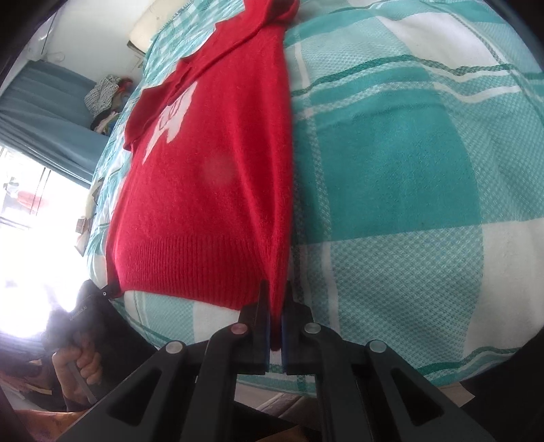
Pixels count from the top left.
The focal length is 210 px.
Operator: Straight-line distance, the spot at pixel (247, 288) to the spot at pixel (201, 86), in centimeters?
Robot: 22.1 centimeters.
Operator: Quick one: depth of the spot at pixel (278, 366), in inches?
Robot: 3.9 inches.
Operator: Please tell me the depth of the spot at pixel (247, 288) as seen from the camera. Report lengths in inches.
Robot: 4.5 inches.
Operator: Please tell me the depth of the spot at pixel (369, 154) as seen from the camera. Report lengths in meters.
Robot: 0.080 meters.
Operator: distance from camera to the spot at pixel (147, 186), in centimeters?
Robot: 19.4 centimeters.
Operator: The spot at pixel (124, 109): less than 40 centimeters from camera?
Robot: No.
